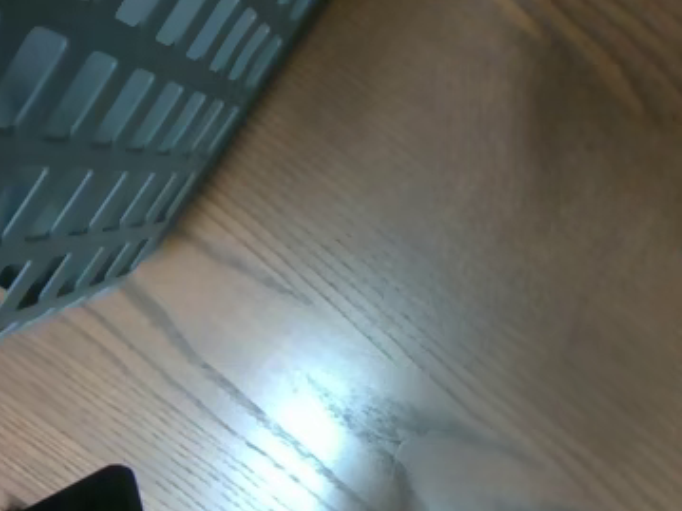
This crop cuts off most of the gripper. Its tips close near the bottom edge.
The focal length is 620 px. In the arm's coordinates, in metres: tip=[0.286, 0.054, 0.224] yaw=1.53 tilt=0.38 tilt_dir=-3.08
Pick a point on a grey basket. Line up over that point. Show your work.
Grey basket: pixel (46, 69)
Going straight down, the gripper lands at: (448, 316)
Gap right in the image ≈ -0.099 m
Gap up in the image ≈ 0.082 m
Image right, in the arm's axes = (cos(yaw), sin(yaw)) = (cos(1.53), sin(1.53)) = (0.041, 0.999)
Image up, in the arm's axes = (-sin(yaw), cos(yaw)) = (-0.999, 0.041)
Move = gap right · image right + gap up · image up = -0.099 · (0.041, 0.999) + 0.082 · (-0.999, 0.041) = (-0.086, -0.096) m
New position = tip + move = (0.286, 0.054) + (-0.086, -0.096) = (0.200, -0.042) m
Length of the move = √((-0.086)² + (-0.096)²) = 0.129 m
Lined up already (within 0.02 m)? 0.129 ≥ 0.02, so no
